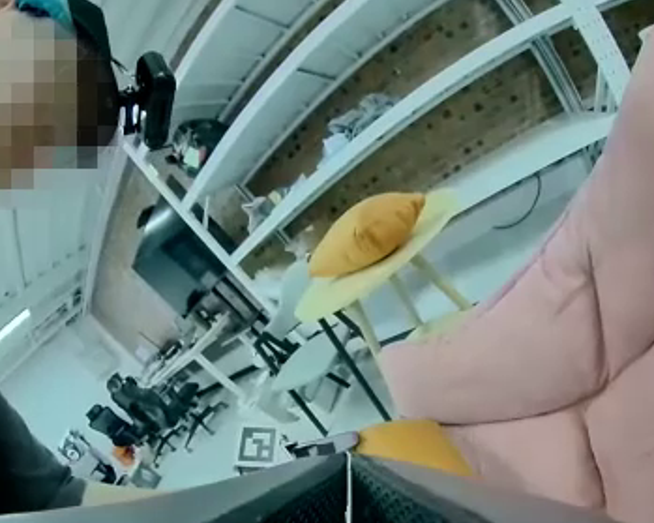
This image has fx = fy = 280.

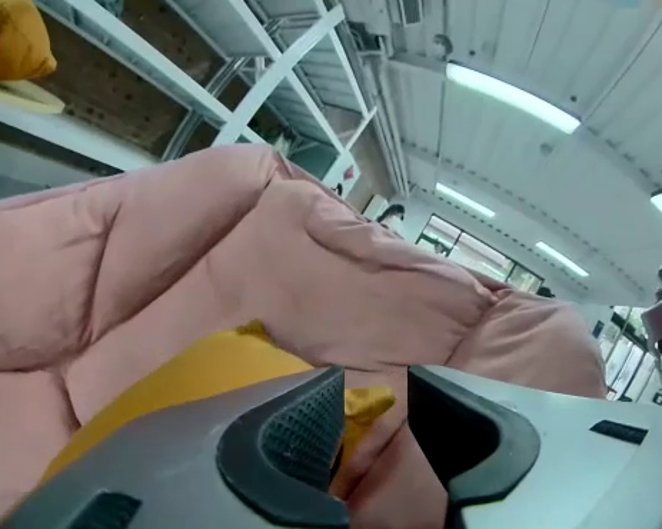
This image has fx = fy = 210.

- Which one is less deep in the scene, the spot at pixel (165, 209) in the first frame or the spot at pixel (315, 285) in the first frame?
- The spot at pixel (315, 285) in the first frame, I think.
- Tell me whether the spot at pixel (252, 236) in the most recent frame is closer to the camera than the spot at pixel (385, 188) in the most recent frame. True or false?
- True.
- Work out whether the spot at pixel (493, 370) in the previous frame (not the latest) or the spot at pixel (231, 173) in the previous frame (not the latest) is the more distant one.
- The spot at pixel (231, 173) in the previous frame (not the latest), it's more distant.
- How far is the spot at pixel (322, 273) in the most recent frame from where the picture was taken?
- About 0.9 feet from the camera.
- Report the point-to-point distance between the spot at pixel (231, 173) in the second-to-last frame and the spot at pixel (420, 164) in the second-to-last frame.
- Estimated: 3.8 feet.
